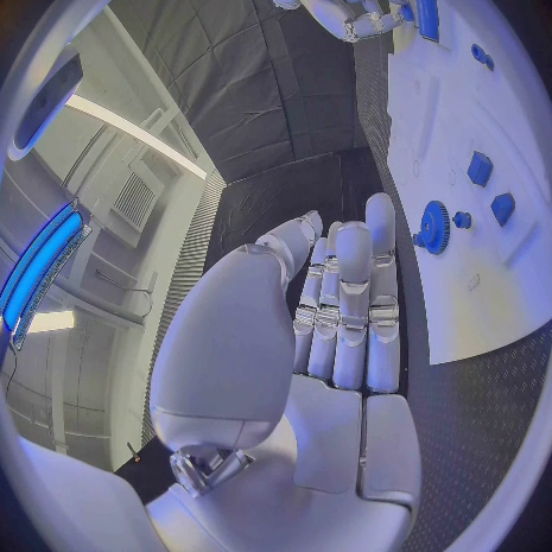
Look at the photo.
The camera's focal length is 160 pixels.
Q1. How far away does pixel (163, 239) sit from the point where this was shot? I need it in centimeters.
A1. 156.2 cm, roughly.

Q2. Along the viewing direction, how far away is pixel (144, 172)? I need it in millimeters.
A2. Roughly 1491 mm.

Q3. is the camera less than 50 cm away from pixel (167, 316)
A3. No

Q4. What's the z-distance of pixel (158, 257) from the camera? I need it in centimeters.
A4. I'd estimate 149.3 cm.

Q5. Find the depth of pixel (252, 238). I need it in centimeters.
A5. 99.7 cm, roughly.

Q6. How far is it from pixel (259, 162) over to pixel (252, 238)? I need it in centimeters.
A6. About 62.7 cm, straight-line.

